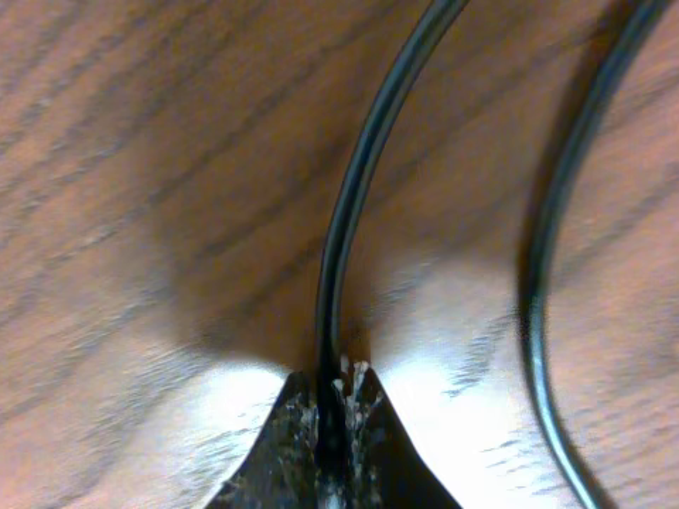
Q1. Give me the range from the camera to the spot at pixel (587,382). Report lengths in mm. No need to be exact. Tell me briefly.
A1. 97 mm.

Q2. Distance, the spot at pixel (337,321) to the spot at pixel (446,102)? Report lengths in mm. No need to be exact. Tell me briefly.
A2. Around 46 mm.

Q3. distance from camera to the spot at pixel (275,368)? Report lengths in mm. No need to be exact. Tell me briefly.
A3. About 98 mm.

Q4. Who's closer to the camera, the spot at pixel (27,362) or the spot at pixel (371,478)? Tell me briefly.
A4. The spot at pixel (371,478) is closer.

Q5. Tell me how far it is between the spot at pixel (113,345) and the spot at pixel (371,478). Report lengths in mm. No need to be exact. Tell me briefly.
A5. It comes to 67 mm.

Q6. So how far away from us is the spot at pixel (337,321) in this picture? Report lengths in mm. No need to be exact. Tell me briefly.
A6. I'd say 92 mm.

